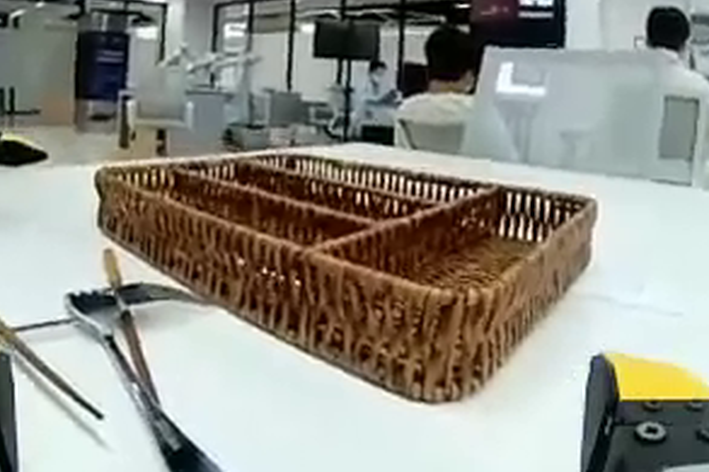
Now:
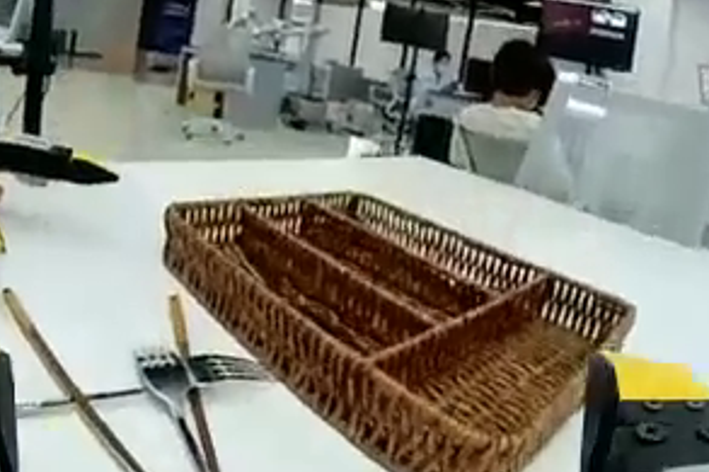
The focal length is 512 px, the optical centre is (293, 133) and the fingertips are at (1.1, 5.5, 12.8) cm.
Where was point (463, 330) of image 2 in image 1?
[412, 232]
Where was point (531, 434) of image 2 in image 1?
[504, 293]
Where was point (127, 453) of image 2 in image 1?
[50, 372]
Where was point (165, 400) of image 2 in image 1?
[94, 324]
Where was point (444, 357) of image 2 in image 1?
[396, 263]
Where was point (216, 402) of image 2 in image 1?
[151, 327]
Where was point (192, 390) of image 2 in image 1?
[123, 314]
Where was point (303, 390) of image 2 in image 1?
[245, 309]
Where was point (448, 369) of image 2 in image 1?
[406, 279]
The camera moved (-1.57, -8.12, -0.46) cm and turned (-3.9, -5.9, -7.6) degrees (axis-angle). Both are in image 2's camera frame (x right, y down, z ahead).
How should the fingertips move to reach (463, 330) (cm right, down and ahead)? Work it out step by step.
Match in image 1: (412, 232)
Lens distortion: too large to triangulate
Estimated depth ≈ 31.9 cm
Right of the camera ≈ 11.7 cm
Down from the camera ≈ 13.5 cm
From the fingertips = (right, down, depth) − fingertips = (11.7, 13.5, 31.9) − (1.1, 5.5, 12.8) = (10.6, 8.0, 19.1) cm
Between the fingers? no
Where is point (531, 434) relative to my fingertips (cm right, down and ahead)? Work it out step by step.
Match in image 1: (504, 293)
Lens distortion: too large to triangulate
Estimated depth ≈ 19.9 cm
Right of the camera ≈ 11.6 cm
Down from the camera ≈ 14.8 cm
From the fingertips = (right, down, depth) − fingertips = (11.6, 14.8, 19.9) − (1.1, 5.5, 12.8) = (10.5, 9.3, 7.1) cm
Between the fingers? no
